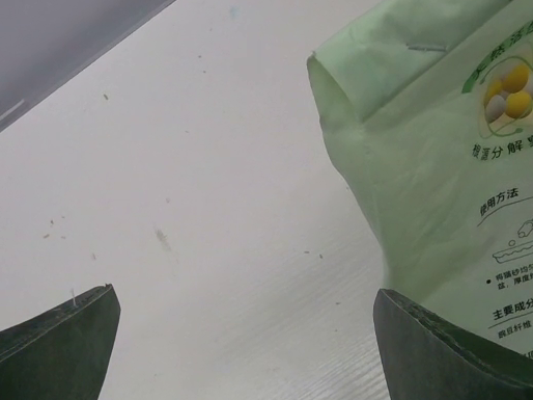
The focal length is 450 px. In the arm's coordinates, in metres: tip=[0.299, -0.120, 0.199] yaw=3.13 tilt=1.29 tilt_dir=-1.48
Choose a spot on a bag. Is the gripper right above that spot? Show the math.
Bag: at (506, 104)
Spot straight below the gripper: (351, 364)
Offset right in the picture ≈ 0.089 m
Offset up in the picture ≈ 0.061 m
Picture right, in the arm's axes = (cos(yaw), sin(yaw)) = (cos(3.13), sin(3.13)) = (-1.000, 0.012)
Picture up, in the arm's axes = (-sin(yaw), cos(yaw)) = (-0.012, -1.000)
Move = offset right * picture right + offset up * picture up = 0.089 * (-1.000, 0.012) + 0.061 * (-0.012, -1.000) = (-0.090, -0.060) m
New position = tip + move = (0.299, -0.120) + (-0.090, -0.060) = (0.209, -0.180) m
Distance to move = sqrt((-0.090)^2 + (-0.060)^2) = 0.108 m
Lined up (within 0.02 m)? 0.108 >= 0.02, so no
